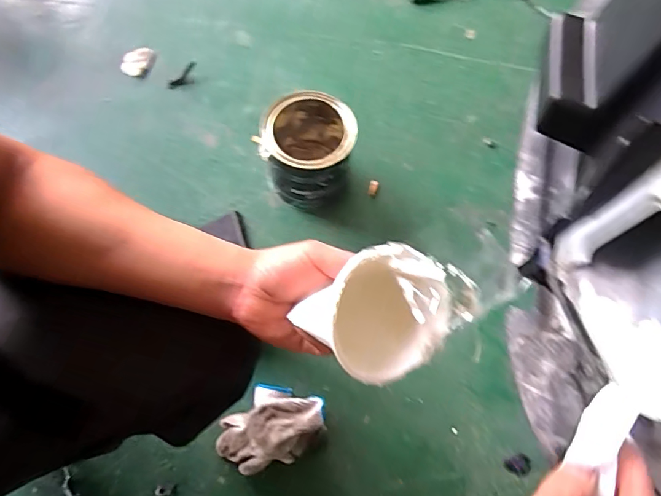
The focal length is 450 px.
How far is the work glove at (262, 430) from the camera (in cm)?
70.3
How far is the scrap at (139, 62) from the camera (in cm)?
100.8
